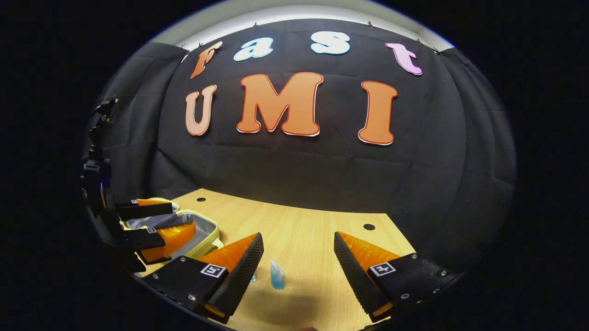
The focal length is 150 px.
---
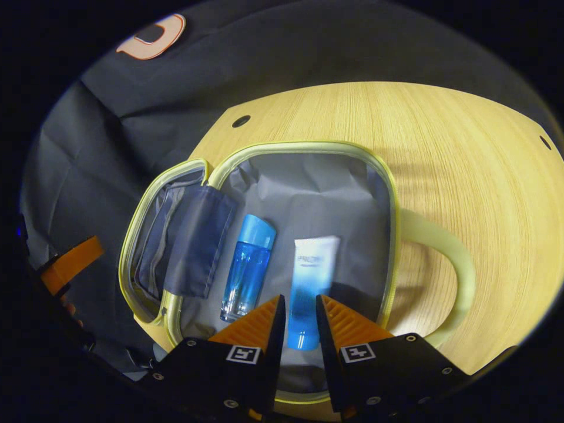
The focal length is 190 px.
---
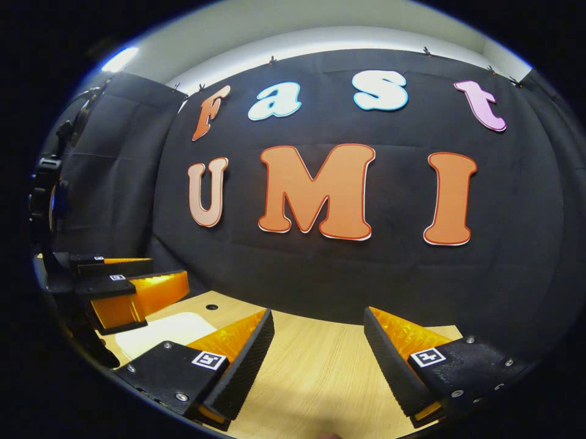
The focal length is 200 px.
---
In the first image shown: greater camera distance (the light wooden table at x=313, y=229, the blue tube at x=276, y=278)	The light wooden table
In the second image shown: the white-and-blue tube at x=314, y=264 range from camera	16.9 cm
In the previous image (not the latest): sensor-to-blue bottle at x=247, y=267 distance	19.3 cm
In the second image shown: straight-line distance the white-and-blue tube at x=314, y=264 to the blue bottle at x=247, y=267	7.4 cm
